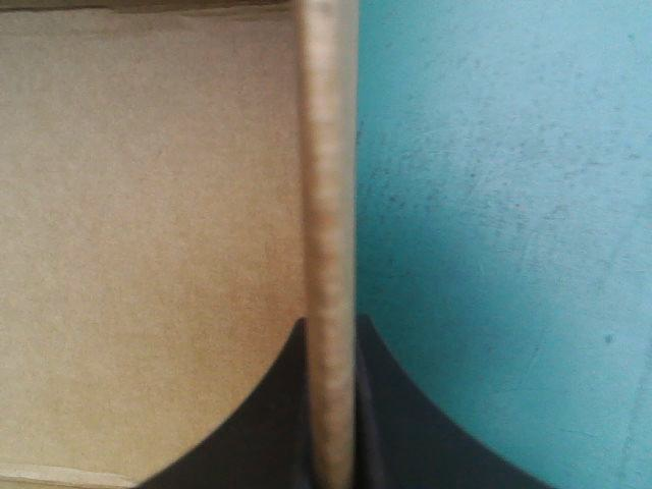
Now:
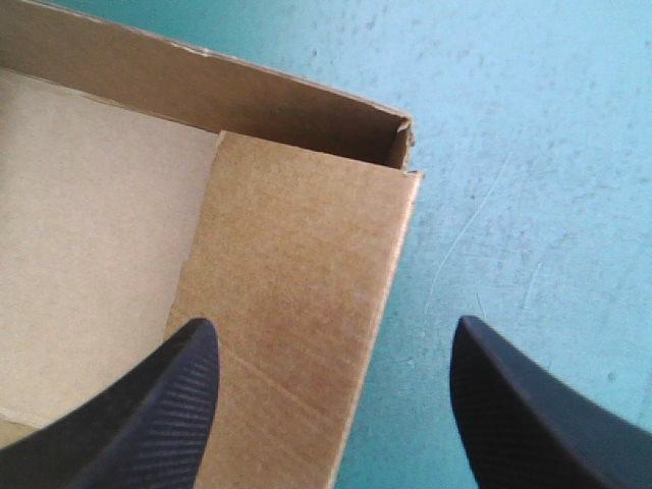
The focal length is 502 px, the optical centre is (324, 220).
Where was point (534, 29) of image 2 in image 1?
[524, 34]
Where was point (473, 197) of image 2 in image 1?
[472, 175]
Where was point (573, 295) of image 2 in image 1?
[567, 261]
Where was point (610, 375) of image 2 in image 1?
[608, 337]
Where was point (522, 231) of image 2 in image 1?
[517, 204]
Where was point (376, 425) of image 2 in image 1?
hidden
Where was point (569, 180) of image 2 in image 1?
[561, 158]
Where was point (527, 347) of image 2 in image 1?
[523, 308]
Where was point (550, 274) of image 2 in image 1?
[544, 242]
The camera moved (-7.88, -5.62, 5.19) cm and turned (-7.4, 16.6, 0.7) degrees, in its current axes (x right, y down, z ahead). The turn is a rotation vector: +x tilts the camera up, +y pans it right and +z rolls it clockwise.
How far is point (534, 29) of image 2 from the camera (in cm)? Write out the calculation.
Match in image 1: (524, 34)
Lens distortion: small
With the camera's turn undone = (524, 34) rotated by (7.4, -16.6, -0.7) degrees = (373, -30)
Parallax in x = 373 − 534 = -161 px
Pixels from centre = 373 − 324 = 49 px
Depth = (focal length × move right − pixels from centre × move ahead) / parallax = (502 × (-7.88) − 49 × 5.19) / (-161) = (-3955.76 − 254.31) / (-161) = -4210.07 / (-161) = 26.1 cm
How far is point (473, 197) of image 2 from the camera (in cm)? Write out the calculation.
Match in image 1: (472, 175)
Lens distortion: small
With the camera's turn undone = (472, 175) rotated by (7.4, -16.6, -0.7) degrees = (323, 110)
Parallax in x = 323 − 473 = -150 px
Pixels from centre = 323 − 324 = -1 px
Depth = (focal length × move right − pixels from centre × move ahead) / parallax = (502 × (-7.88) − (-1) × 5.19) / (-150) = (-3955.76 − (-5.19)) / (-150) = -3950.57 / (-150) = 26.3 cm
